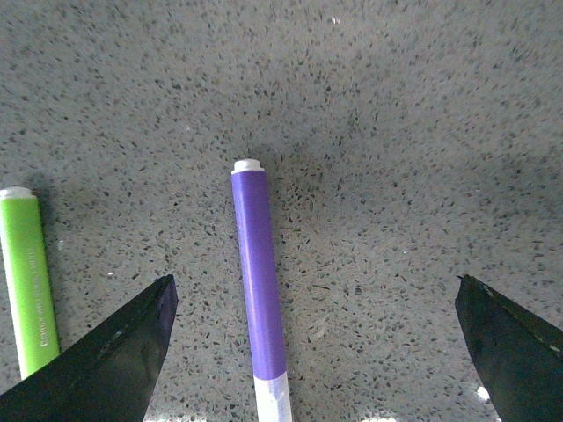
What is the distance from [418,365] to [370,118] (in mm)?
116

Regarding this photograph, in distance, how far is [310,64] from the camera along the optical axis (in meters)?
0.165

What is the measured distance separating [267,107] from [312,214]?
5.4 centimetres

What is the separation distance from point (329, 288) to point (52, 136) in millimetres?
152

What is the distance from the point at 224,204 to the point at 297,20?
9.4 cm

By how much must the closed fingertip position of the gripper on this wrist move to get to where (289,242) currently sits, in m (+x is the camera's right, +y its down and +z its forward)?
(-0.005, -0.009, 0.063)

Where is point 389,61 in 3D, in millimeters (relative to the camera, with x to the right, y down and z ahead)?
(51, -73, 164)

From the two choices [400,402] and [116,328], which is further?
[400,402]

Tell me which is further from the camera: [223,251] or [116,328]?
[223,251]

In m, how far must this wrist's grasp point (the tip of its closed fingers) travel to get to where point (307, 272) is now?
0.063

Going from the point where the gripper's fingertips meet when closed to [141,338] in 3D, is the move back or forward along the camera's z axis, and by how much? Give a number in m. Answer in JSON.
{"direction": "back", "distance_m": 0.023}

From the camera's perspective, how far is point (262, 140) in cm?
16.6

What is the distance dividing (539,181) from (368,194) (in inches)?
3.11

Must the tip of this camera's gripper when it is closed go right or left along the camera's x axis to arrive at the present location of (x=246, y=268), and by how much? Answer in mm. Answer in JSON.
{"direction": "left", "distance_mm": 24}

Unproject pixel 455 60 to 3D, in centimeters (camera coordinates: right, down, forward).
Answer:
(8.1, -7.3, 16.3)

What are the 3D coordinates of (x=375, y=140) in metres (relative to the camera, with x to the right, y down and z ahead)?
(0.044, -0.035, 0.163)

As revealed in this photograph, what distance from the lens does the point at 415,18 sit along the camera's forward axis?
0.164 metres

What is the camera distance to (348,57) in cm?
16.5

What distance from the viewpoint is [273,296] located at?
15.4 centimetres

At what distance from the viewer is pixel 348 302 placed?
163 millimetres

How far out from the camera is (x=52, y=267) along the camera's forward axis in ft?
0.550

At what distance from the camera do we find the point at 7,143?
0.557 feet

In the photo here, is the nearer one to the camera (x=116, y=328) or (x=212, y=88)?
(x=116, y=328)

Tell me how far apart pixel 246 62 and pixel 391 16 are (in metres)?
0.072

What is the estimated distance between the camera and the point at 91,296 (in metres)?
0.167
